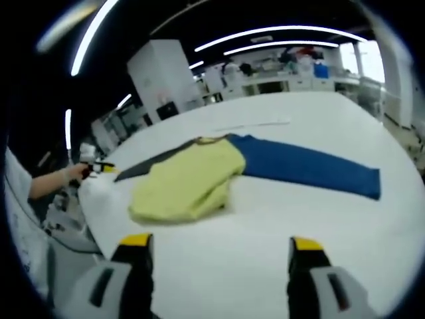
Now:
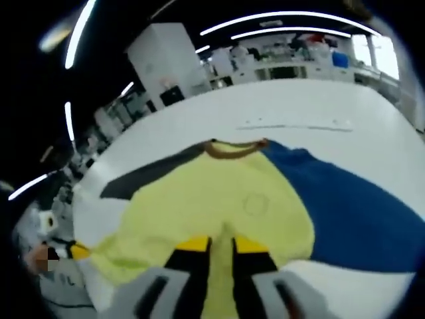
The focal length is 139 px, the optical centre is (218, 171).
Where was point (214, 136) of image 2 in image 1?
[200, 135]
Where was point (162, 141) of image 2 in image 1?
[165, 142]
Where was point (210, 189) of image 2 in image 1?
[196, 156]
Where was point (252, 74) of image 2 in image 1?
[239, 90]
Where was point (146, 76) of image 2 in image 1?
[143, 89]
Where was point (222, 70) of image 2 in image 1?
[213, 86]
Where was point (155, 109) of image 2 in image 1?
[151, 123]
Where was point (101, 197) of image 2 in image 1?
[115, 181]
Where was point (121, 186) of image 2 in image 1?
[135, 169]
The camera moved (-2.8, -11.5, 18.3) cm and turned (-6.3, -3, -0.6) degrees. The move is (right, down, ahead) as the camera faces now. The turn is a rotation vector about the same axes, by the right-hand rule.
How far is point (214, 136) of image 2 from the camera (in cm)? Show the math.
Match in image 1: (200, 135)
Lens distortion: small
Without the rotation = (200, 135) rotated by (6.3, 3, 0.6) degrees = (207, 118)
Shift in y = 118 - 136 = -18 px
Pixels from centre = 118 - 171 = -53 px
Depth = (focal length * move down - pixels from centre * move ahead) / shift = (139 * (-11.5) - (-53) * 18.3) / (-18) = (-1598.5 - (-969.9)) / (-18) = -628.6 / (-18) = 34.9 cm
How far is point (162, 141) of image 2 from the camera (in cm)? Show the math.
Match in image 1: (165, 142)
Lens distortion: too large to triangulate
Depth by eye ≈ 46.6 cm
